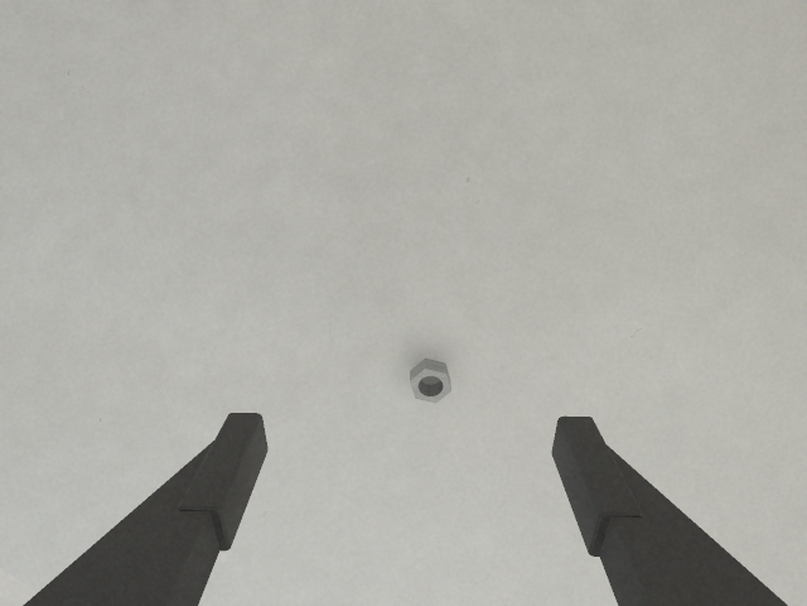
Which way to point (492, 321) from the tool tip, left or right?
Answer: right
What vertical jog, in the gripper's frame, puts the fingertips in line with point (492, 321) in inches?
Answer: up: 0.4
what move, relative to the hand itself, reaches point (768, 10)
(in inches)
Answer: right: 3.4, up: 3.8, forward: 1.6
Point (187, 427) — left of the gripper or not?
Answer: yes
